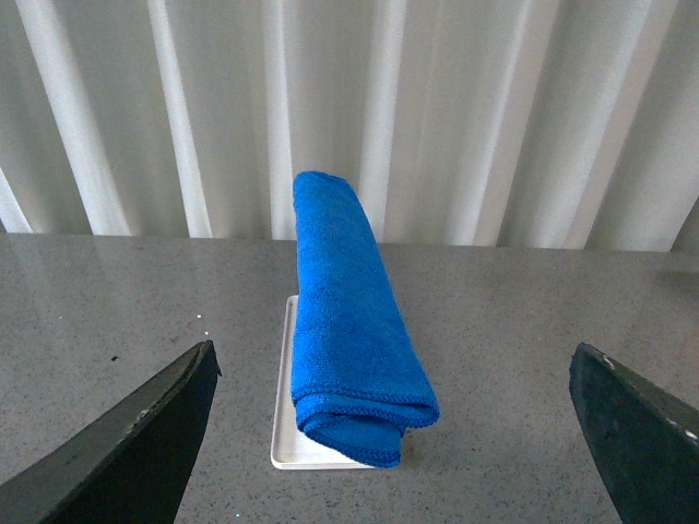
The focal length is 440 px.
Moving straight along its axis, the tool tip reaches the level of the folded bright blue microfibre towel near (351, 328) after 17.5 cm.
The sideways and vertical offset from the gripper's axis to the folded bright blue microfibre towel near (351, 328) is 0.7 cm left and 12.6 cm down.
